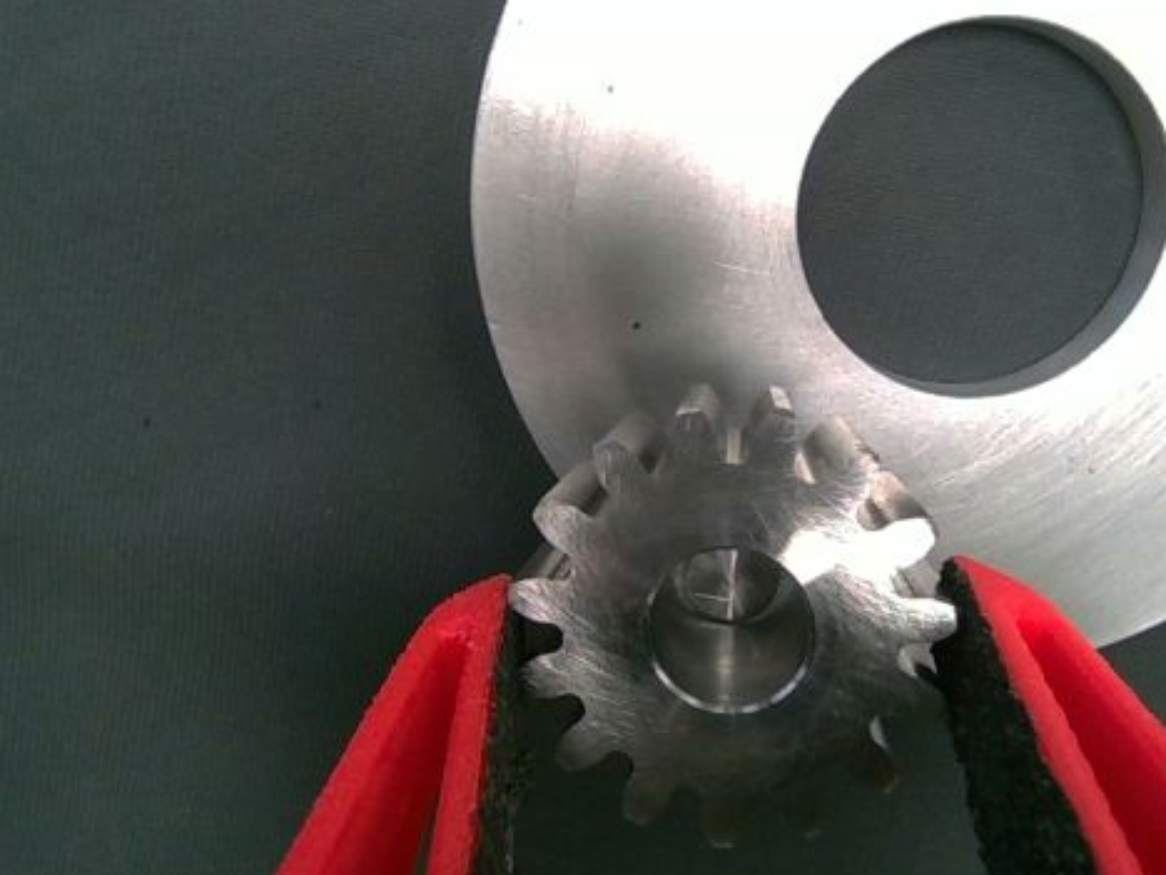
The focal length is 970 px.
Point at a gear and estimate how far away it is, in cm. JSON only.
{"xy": [698, 671], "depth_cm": 9.0}
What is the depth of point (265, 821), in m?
0.157
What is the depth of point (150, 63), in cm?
13.1
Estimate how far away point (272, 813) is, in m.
0.157
